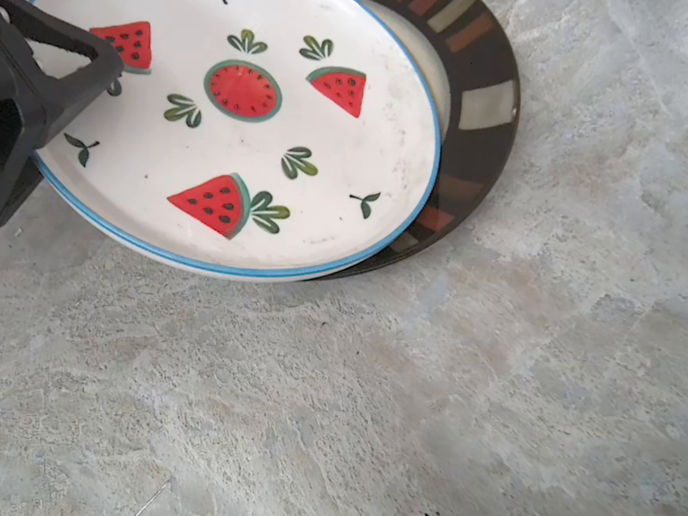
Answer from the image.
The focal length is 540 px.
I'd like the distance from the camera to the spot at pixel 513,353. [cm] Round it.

26 cm

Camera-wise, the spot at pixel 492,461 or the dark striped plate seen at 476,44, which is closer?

The spot at pixel 492,461

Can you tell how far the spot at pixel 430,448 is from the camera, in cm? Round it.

24 cm

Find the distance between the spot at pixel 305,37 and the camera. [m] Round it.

0.31 m

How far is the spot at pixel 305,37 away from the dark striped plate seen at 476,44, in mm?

94 mm

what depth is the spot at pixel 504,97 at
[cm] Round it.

30 cm

